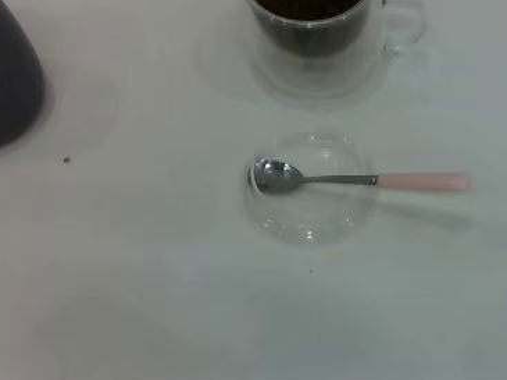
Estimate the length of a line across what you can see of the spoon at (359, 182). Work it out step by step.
True size ~ 13.9 cm
Opposite edges: (255, 175), (466, 190)
Size in the image = sqrt((466 - 255)**2 + (190 - 175)**2) = 212 px
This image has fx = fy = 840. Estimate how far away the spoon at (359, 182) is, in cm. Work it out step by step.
Distance = focal length * true size / size in the image = 840 * 13.9 / 212 = 55.1 cm
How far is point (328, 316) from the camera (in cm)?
51.3
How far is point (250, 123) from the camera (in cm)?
58.6
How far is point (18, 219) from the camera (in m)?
0.547
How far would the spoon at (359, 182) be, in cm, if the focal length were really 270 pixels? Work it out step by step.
Distance = focal length * true size / size in the image = 270 * 13.9 / 212 = 17.7 cm
